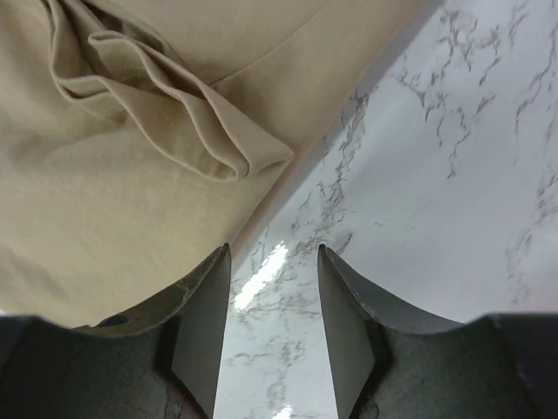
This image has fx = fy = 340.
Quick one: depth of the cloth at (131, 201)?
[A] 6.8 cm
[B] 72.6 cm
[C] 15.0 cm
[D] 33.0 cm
[C] 15.0 cm
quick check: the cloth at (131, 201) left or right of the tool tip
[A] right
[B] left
[B] left
